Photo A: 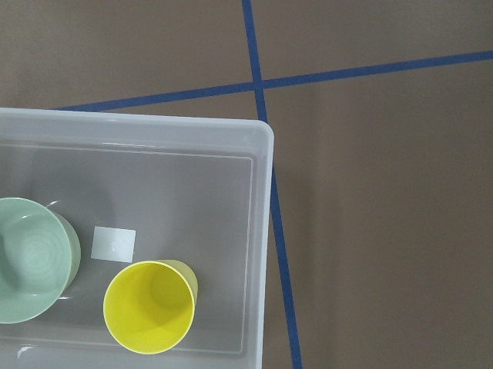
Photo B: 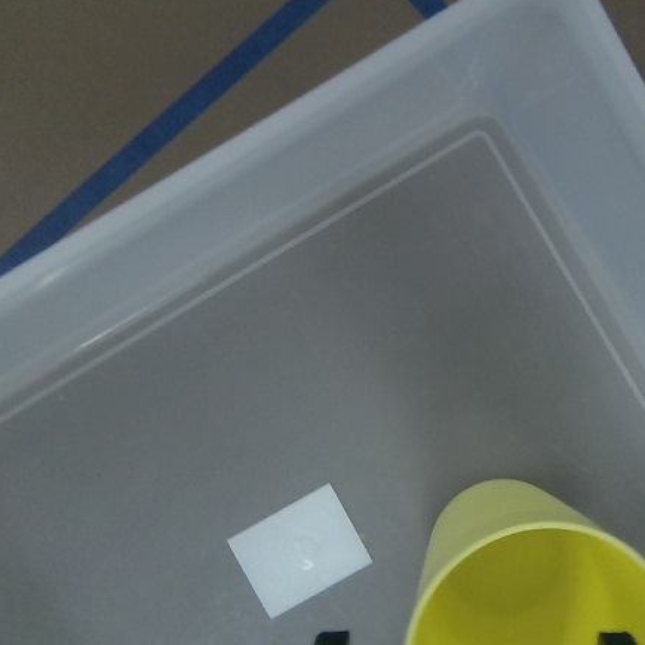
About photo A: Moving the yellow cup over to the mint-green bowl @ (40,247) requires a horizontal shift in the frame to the left.
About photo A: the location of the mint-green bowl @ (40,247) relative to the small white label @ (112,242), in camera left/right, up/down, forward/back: 77 mm left, 6 mm down and 2 mm back
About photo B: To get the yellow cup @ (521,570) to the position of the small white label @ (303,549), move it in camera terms 85 mm left, 8 mm up and 0 mm forward.
